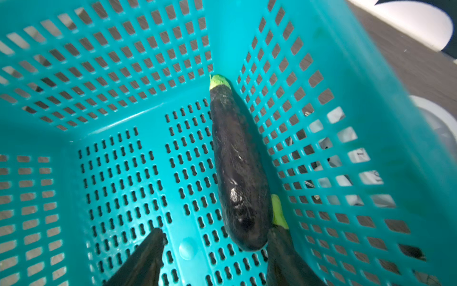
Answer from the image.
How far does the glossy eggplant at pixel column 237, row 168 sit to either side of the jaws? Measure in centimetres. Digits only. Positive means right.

1.2

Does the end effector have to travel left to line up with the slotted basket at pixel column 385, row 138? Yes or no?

No

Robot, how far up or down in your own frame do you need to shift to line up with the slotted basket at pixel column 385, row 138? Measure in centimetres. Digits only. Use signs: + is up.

6.2

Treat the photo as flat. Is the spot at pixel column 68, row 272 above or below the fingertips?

Below

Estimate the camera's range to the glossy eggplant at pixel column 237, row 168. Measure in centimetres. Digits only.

12.3

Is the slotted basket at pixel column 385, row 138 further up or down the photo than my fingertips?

Up

